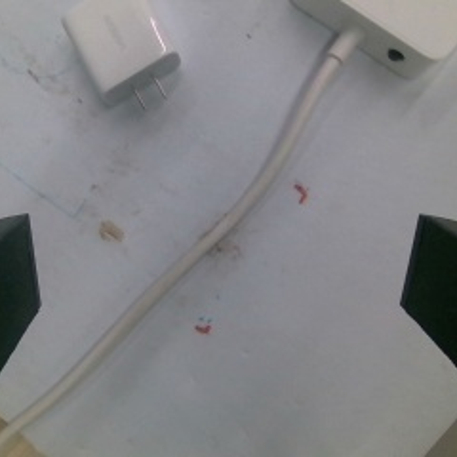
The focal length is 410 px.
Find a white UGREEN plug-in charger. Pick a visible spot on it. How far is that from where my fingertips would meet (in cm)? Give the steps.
Where the fingertips would meet: pixel (218, 255), depth ≈ 11.4 cm
White UGREEN plug-in charger: pixel (113, 29), depth ≈ 21.2 cm
Forward = object depth - fingertip depth = 21.2 - 11.4 = 9.8 cm
Right of the fingertips ≈ -4.6 cm
Down from the fingertips ≈ -11.0 cm
Distance = √(forward² + right² + down²) = √(9.8² + (-4.6)² + (-11.0)²) = 15.4 cm
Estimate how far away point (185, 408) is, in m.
0.243
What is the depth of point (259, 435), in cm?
23.8
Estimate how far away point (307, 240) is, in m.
0.232
